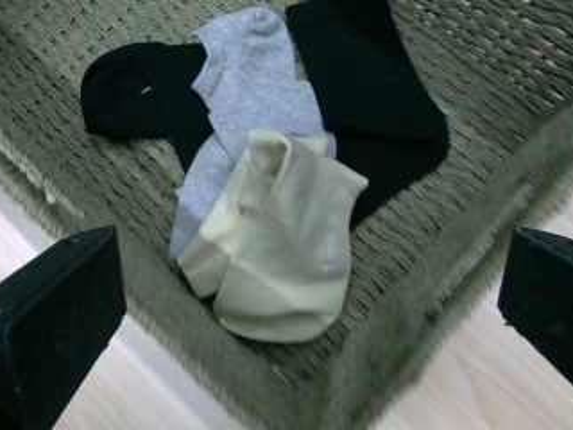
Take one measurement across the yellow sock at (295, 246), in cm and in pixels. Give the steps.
Physical size: about 9.4 cm
Edges: (216, 201), (348, 277)
Size in pixels = sqrt((348 - 216)^2 + (277 - 201)^2) = 152 px
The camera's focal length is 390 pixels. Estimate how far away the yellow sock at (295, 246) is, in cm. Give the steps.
Depth = focal length * physical size / size in pixels = 390 * 9.4 / 152 = 24.1 cm
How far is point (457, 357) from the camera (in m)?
0.247
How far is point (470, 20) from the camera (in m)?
0.250
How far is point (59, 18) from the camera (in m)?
0.302
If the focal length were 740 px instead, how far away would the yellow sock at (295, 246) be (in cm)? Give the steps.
Depth = focal length * physical size / size in pixels = 740 * 9.4 / 152 = 45.8 cm
